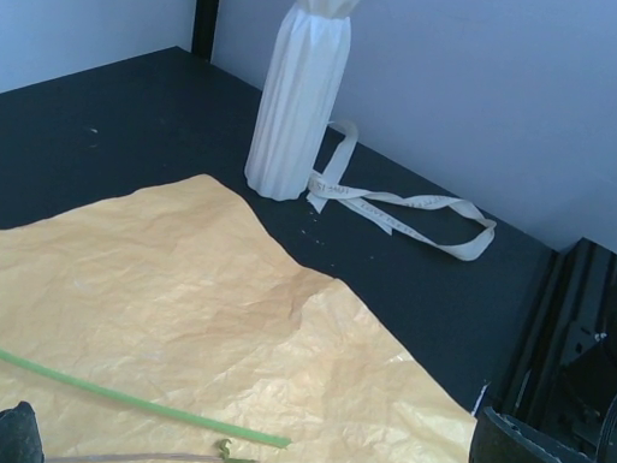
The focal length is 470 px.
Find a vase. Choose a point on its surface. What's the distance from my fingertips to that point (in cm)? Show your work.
Where the fingertips would meet: pixel (258, 438), depth ≈ 9.6 cm
Vase: pixel (309, 55), depth ≈ 46.8 cm
Forward = object depth − fingertip depth = 46.8 − 9.6 = 37.2 cm
Right of the fingertips ≈ 5.4 cm
Down from the fingertips ≈ -25.1 cm
Straight-line distance = √(forward² + right² + down²) = √(37.2² + 5.4² + (-25.1)²) = 45.2 cm
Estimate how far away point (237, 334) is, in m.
0.434
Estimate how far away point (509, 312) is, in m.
0.542
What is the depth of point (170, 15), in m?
0.811
